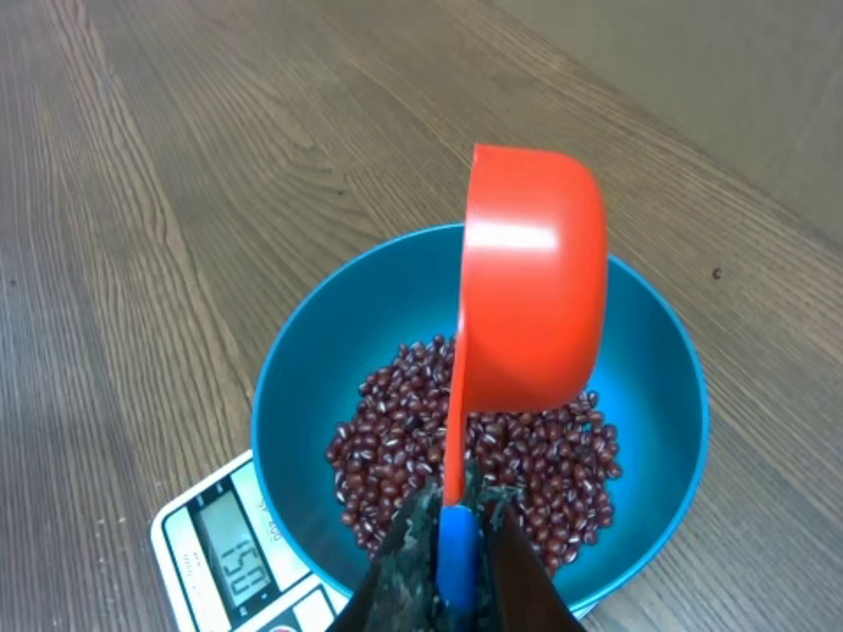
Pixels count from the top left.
**Left or right: where is the white scale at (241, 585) relative to the jaws?**
left

**From the jaws, how far left or right is the blue bowl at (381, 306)? No need to be exact. Don't use digits.**
four centimetres to the left

**Before approaching the scoop, how far must I move horizontally and vertically to be lined up? No need to be exact. Don't use digits.**
one centimetre to the right and four centimetres up

**As seen by the hand camera, should the hand move up or down to line up on the white scale?**
down

**From the tips of the fingers, how far forward along the approach axis is the scoop? No need to be exact. Don't use digits.**
three centimetres

**Going 30 centimetres along the direction the fingers point: short of the blue bowl still? Yes or no?**
no

